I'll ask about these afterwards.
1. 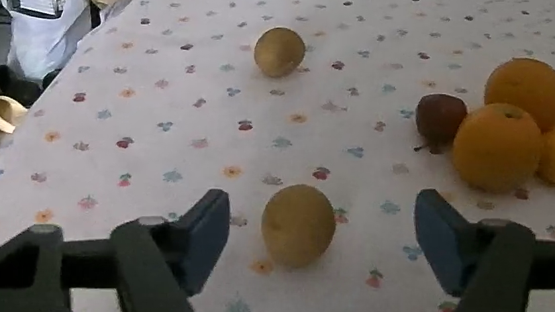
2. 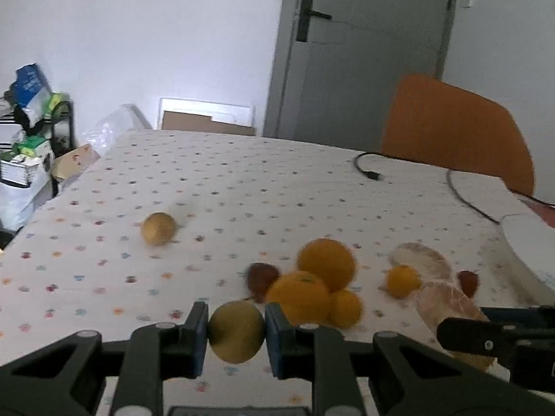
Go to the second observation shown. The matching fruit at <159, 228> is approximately 0.029 m in width.
